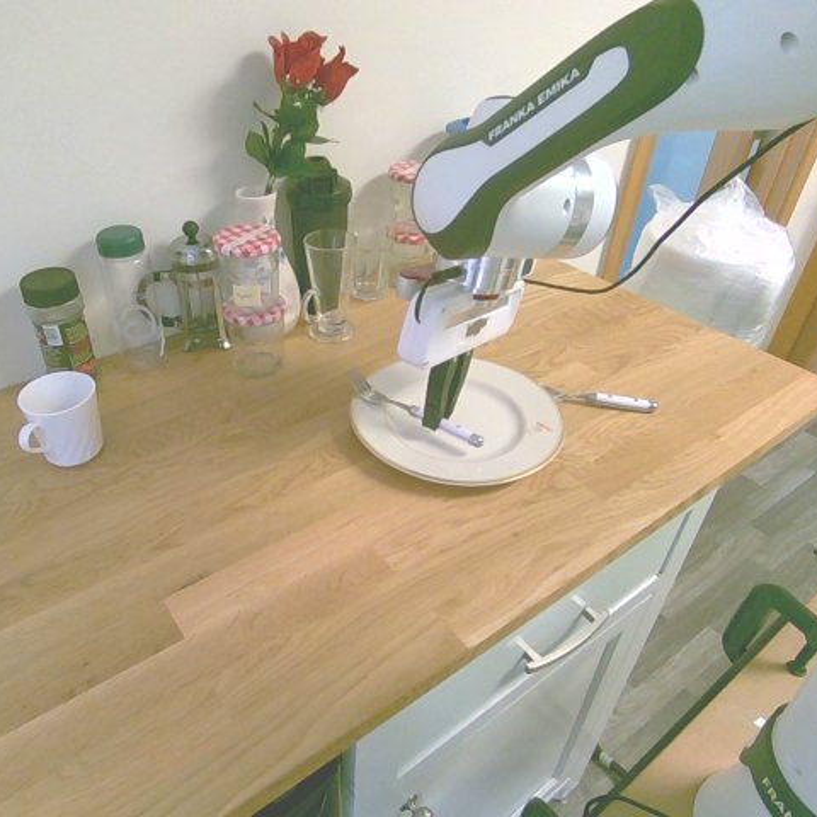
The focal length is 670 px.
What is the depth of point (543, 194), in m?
0.528
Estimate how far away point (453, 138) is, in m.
0.526
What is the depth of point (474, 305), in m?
0.693
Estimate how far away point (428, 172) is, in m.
0.538
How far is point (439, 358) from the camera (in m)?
0.681
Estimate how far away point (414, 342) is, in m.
0.654
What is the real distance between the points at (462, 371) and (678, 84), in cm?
40.2
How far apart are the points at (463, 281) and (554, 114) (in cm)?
23.5
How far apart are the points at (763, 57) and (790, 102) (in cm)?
3.5
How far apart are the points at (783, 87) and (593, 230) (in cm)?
19.5
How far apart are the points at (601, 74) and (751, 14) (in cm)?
7.8
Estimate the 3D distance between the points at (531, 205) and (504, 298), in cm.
23.2
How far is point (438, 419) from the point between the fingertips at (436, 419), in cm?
1.3
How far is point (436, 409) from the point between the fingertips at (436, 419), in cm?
2.2
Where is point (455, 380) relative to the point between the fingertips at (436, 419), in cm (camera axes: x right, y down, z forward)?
1.6, -4.5, -2.9
